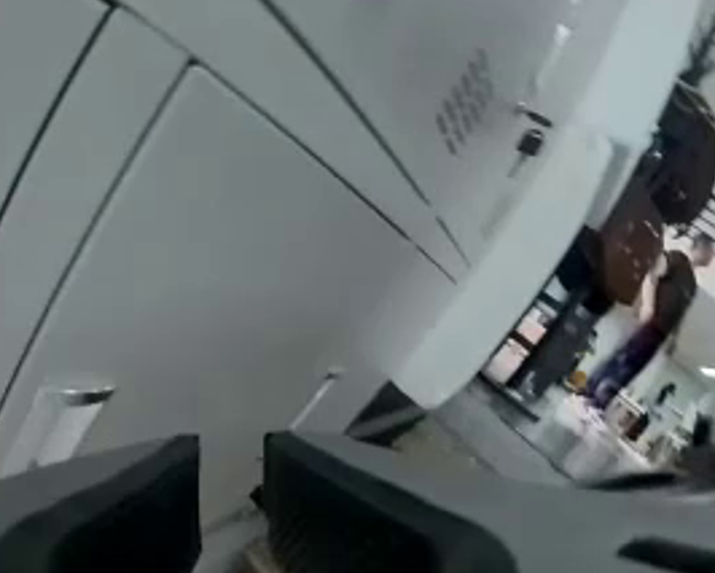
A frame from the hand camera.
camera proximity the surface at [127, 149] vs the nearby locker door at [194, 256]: surface at [127, 149]
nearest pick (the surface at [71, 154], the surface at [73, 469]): surface at [73, 469]
